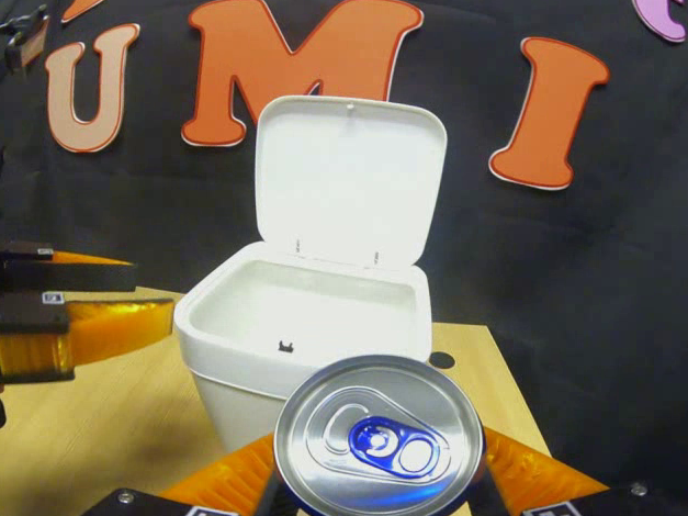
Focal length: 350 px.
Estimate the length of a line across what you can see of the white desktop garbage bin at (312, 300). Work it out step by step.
Physical size ≈ 21.3 cm
Edges: (216, 268), (426, 283)
Size in pixels = √((426 - 216)² + (283 - 268)²) = 211 px
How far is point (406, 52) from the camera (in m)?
0.393
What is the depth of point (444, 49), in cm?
38.9
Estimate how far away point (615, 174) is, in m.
0.476
